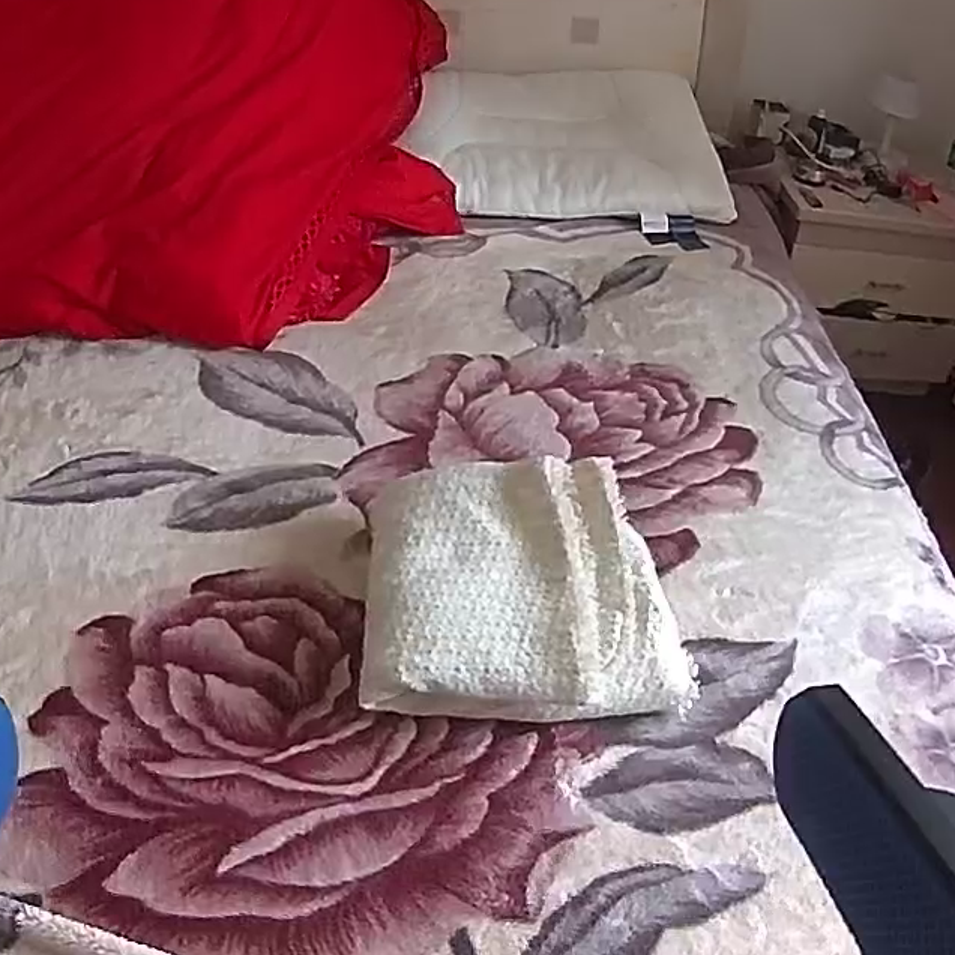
The red garment located at x=128, y=135 and the white garment located at x=512, y=590: which one is nearer to the camera? white garment
Between the red garment located at x=128, y=135 and the white garment located at x=512, y=590, how far is it? Answer in meters. 0.761
0.57 m wide hole, the white garment located at x=512, y=590 pass or not
Write 1 for yes and 0 for no. 1
